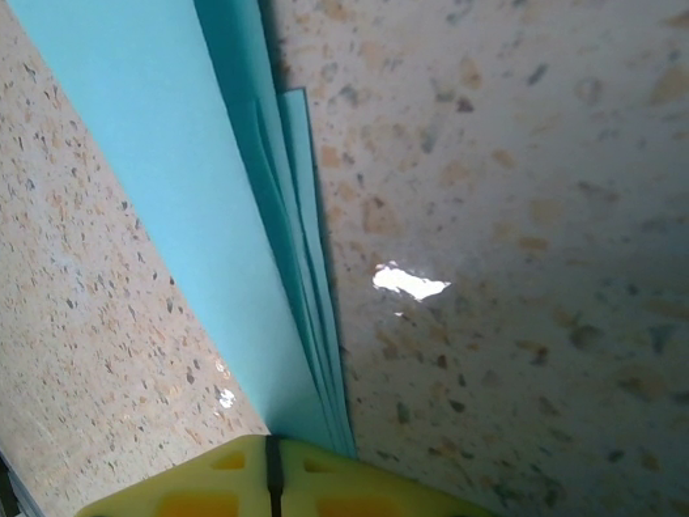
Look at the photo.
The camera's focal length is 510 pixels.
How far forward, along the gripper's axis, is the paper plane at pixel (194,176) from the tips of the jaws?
9 millimeters

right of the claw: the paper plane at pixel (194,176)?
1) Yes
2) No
2) No

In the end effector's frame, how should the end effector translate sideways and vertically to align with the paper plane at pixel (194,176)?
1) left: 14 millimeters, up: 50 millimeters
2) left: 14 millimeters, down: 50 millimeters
1) left: 14 millimeters, up: 50 millimeters

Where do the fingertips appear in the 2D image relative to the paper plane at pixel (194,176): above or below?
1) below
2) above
1) below

